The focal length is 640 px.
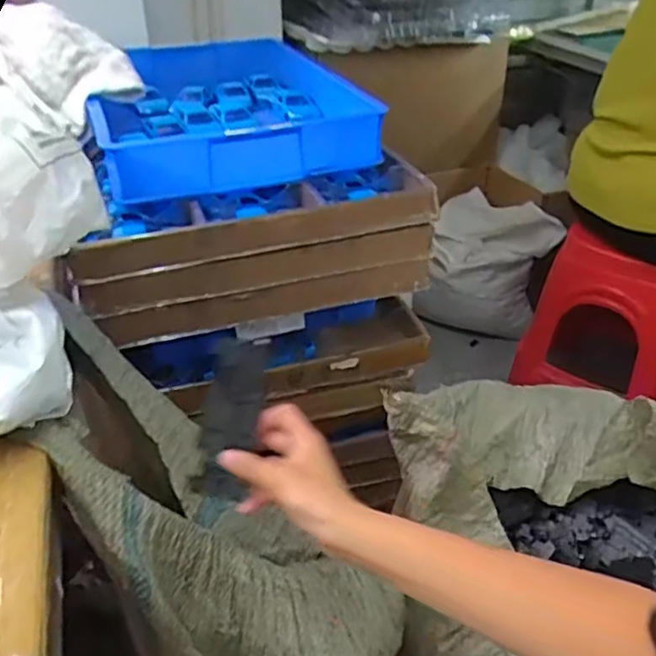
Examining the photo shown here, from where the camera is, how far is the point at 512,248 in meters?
1.775

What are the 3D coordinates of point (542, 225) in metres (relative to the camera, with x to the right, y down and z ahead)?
(0.599, -0.286, 1.789)

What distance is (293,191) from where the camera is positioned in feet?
2.793

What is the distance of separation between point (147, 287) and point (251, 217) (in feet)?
0.498

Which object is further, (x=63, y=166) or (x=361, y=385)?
(x=361, y=385)

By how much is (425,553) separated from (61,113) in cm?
77.7

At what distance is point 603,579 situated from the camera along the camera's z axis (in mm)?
383

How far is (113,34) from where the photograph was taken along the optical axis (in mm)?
1239

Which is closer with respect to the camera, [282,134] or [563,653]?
[563,653]

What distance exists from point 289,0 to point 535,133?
1.197 m

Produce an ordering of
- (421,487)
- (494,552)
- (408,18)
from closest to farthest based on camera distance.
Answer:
1. (494,552)
2. (421,487)
3. (408,18)

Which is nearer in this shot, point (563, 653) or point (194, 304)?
point (563, 653)

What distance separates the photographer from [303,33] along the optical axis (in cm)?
154.9

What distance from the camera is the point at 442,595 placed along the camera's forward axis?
0.415 metres

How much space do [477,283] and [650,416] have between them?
3.868 ft

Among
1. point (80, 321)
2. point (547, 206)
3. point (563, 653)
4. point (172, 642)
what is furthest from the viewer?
point (547, 206)

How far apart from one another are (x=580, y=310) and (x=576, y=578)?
3.763 feet

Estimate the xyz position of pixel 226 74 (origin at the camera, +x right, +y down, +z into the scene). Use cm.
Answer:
(-18.4, -45.9, 116.2)

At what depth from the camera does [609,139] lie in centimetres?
127.7

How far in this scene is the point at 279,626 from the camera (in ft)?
1.758

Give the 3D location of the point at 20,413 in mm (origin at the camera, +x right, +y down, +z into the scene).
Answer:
(-191, 53, 403)

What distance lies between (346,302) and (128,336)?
0.950 ft

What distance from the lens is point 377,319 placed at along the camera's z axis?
3.286ft
